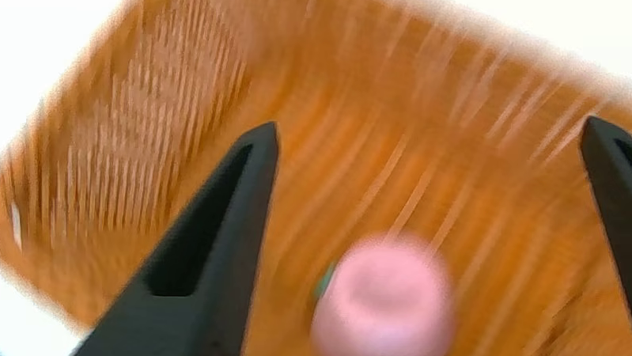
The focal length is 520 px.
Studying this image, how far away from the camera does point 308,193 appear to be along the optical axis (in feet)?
1.12

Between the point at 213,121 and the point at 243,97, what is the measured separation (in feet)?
0.09

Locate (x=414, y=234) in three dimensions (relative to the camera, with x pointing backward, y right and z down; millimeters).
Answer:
(-332, 64, 37)

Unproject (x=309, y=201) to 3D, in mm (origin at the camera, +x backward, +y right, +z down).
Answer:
(-340, -3, 15)

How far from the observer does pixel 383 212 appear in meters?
0.34

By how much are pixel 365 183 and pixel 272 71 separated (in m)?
0.10

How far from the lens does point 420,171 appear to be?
345 millimetres

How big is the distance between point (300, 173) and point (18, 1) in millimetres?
268

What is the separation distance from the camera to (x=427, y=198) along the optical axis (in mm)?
339

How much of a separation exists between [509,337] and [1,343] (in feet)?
1.09

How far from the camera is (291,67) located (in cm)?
35.9

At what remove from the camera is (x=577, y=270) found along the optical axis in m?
0.32

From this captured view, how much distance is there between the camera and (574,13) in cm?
36.6

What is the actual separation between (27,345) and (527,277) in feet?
1.09

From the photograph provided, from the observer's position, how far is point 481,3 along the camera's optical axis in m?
0.37

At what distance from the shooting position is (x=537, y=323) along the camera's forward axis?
1.034ft

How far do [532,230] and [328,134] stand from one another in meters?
0.15

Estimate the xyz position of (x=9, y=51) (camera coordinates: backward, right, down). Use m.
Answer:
(-0.386, -0.236, -0.098)
